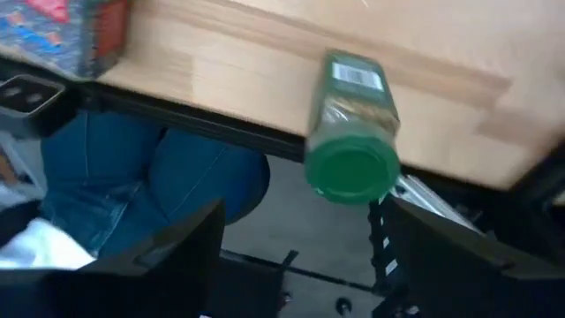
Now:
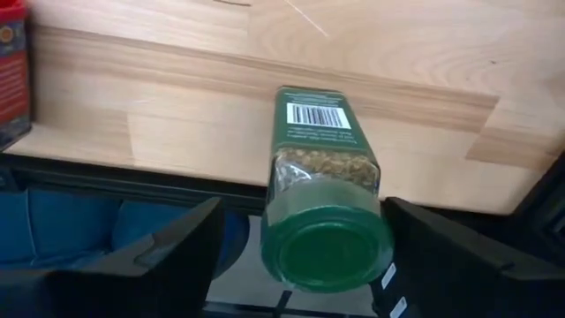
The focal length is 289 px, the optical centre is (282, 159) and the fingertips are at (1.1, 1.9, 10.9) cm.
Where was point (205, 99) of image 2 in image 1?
[261, 53]
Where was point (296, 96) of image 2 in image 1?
[341, 58]
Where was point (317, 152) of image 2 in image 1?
[356, 103]
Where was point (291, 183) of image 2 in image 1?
[333, 122]
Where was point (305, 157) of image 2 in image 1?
[347, 105]
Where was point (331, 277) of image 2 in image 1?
[352, 189]
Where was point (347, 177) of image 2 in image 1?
[375, 124]
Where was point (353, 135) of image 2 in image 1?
[384, 95]
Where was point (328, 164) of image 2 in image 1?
[363, 113]
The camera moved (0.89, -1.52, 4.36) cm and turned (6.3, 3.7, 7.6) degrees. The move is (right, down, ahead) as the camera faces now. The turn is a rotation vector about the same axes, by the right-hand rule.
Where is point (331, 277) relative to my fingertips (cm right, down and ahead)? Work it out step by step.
In image 1: (352, 189)
Lens distortion: small
With the camera's turn undone = (352, 189) rotated by (-6.3, -3.7, -7.6) degrees = (339, 212)
Disparity in y = 212 - 277 = -65 px
Pixels from centre = 212 - 159 = 53 px
Depth = (focal length · move down - pixels from centre · move ahead) / disparity = (289 · (-1.52) - 53 · 4.36) / (-65) = (-439.28 - 231.08) / (-65) = -670.36 / (-65) = 10.3 cm
Right of the camera = (x - centre x) · depth / focal length = (331 - 282) · 10.3 / 289 = 1.7 cm
Down from the camera = (y - centre y) · depth / focal length = (277 - 159) · 10.3 / 289 = 4.2 cm
Offset = (right, down, depth) - fingertips = (1.7, 4.2, 10.3) - (1.1, 1.9, 10.9) = (0.6, 2.3, -0.6) cm
Between the fingers? no
